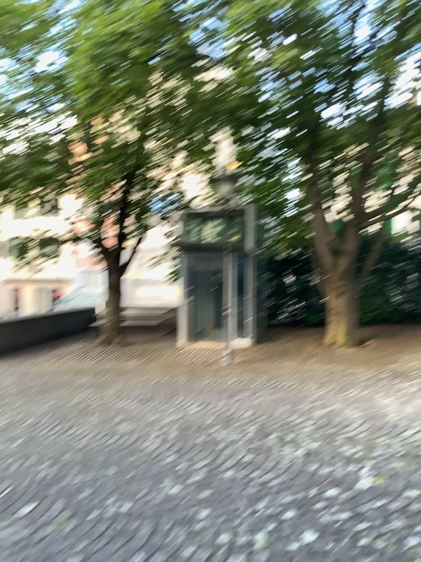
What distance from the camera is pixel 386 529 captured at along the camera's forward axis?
8.18 feet

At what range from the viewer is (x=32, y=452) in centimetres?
410

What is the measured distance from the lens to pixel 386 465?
332cm

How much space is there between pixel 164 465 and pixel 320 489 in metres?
1.23

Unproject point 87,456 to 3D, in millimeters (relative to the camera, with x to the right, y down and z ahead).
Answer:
(-1025, 1526, 3912)

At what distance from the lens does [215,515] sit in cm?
278

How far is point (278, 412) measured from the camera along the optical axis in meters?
4.58

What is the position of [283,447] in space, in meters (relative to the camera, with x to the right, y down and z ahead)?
(0.60, 1.42, 3.82)

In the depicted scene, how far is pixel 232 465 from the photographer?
3576mm

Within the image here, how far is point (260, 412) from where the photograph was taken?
182 inches

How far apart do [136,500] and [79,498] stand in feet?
1.37

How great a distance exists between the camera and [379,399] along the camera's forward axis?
4.65m

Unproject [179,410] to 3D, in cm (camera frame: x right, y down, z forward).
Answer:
(-31, 142, 486)

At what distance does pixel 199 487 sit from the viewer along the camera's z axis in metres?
3.22
